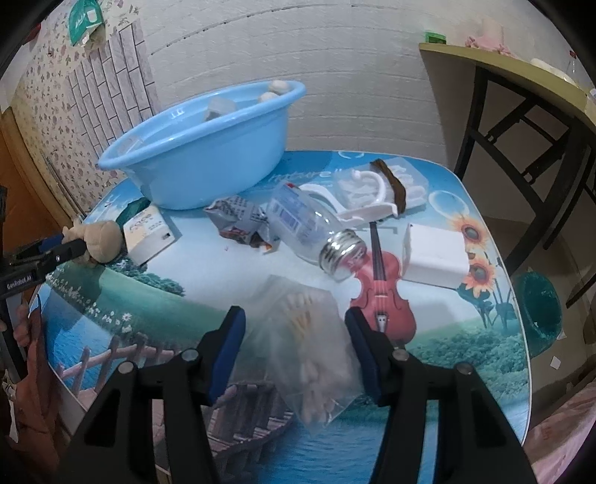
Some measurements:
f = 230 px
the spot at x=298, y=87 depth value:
7.5 inches
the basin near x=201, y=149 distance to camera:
6.1 inches
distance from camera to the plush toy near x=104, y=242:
6.8 inches
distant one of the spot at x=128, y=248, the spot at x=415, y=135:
The spot at x=415, y=135
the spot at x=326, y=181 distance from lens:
9.3 inches
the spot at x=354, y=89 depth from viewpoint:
21.7 inches
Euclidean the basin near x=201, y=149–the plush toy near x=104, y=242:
5.6 inches
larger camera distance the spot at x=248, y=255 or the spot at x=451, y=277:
The spot at x=248, y=255
